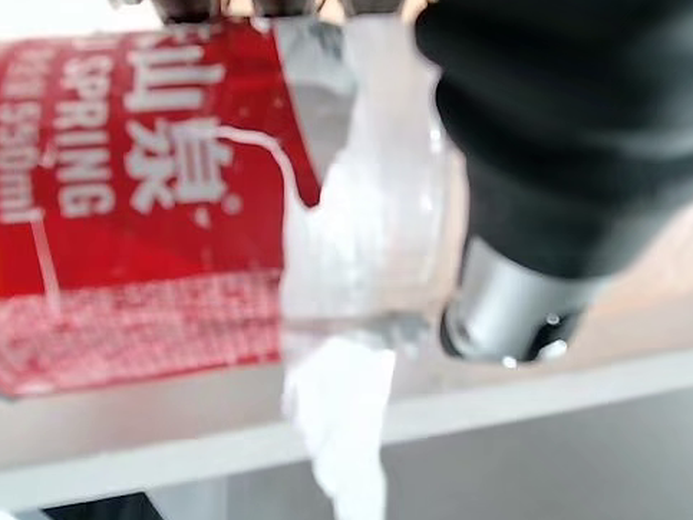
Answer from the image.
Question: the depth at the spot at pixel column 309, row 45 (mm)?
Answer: 79 mm

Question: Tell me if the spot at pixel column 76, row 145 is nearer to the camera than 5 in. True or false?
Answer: true

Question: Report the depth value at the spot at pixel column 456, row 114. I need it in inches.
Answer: 2.6 in

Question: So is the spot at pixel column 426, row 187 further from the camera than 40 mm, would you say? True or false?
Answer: true

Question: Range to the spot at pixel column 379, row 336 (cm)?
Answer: 9.0 cm

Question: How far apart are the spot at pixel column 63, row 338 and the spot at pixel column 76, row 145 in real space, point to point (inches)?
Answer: 1.5 in

